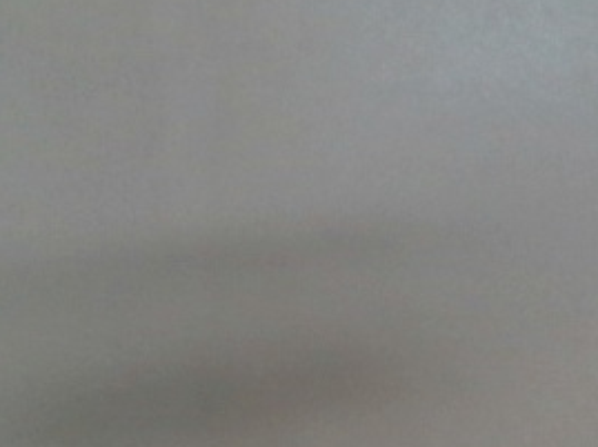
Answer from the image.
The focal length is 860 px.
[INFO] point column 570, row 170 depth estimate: 59.0 centimetres
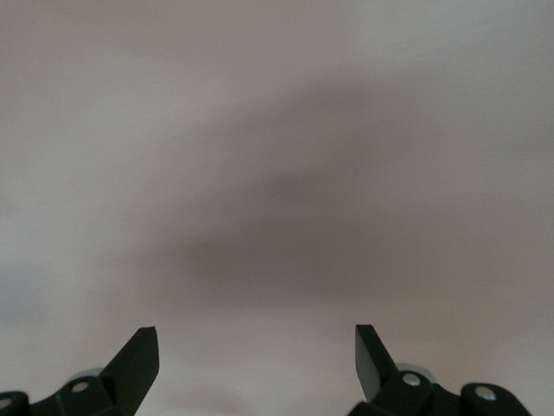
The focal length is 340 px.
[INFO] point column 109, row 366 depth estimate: 11.6 centimetres
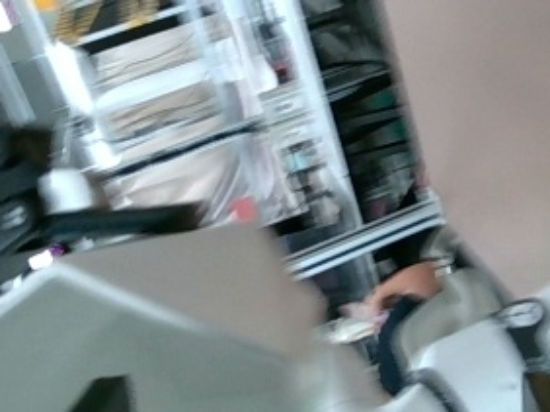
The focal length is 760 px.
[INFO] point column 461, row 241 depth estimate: 133.6 centimetres
